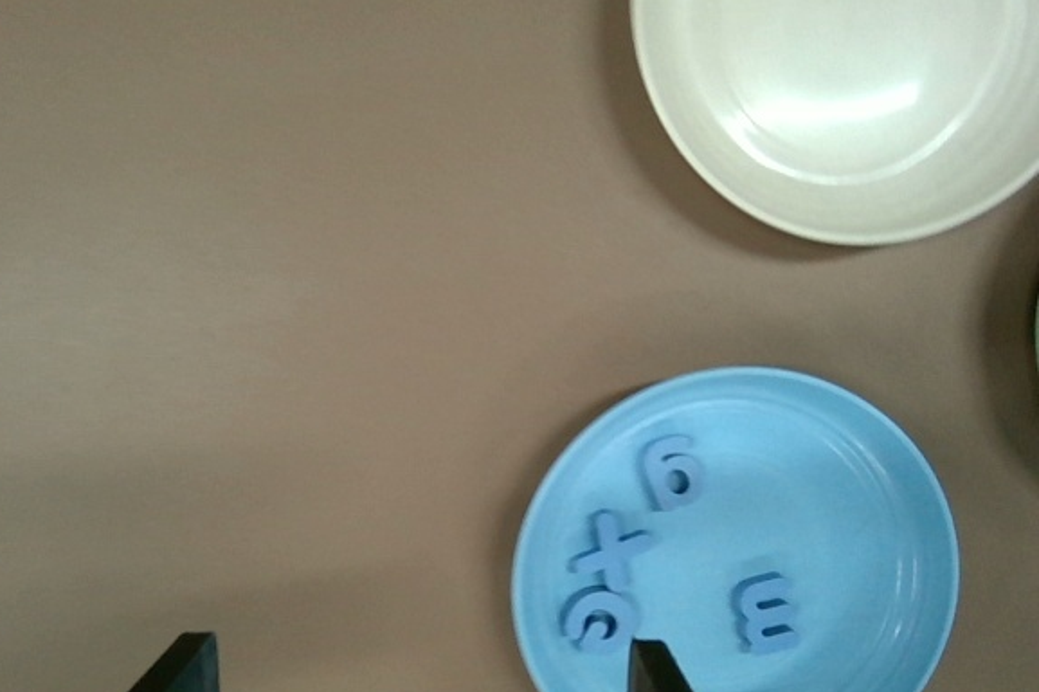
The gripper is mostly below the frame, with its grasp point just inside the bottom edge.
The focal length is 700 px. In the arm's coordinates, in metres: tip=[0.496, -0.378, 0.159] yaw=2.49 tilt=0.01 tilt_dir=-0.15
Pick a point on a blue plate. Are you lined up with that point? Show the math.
Blue plate: pixel (744, 516)
Going straight down, the gripper lands at: (450, 505)
Offset right in the image ≈ 0.138 m
Offset up in the image ≈ -0.006 m
Image right, in the arm's axes = (cos(yaw), sin(yaw)) = (cos(2.49), sin(2.49)) = (-0.795, 0.606)
Image up, in the arm's axes = (-sin(yaw), cos(yaw)) = (-0.606, -0.795)
Move = offset right × image right + offset up × image up = 0.138 × (-0.795, 0.606) + (-0.006) × (-0.606, -0.795) = (-0.106, 0.088) m
Goal = tip + move = (0.496, -0.378) + (-0.106, 0.088) = (0.390, -0.290) m
Distance to move = √((-0.106)² + 0.088²) = 0.138 m
Lined up (within 0.02 m)? 0.138 ≥ 0.02, so no
